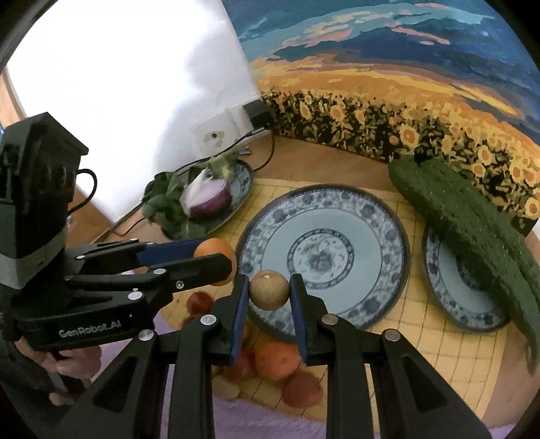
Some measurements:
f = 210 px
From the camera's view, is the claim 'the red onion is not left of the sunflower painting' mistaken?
Yes.
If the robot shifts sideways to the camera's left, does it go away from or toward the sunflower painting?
Away from.
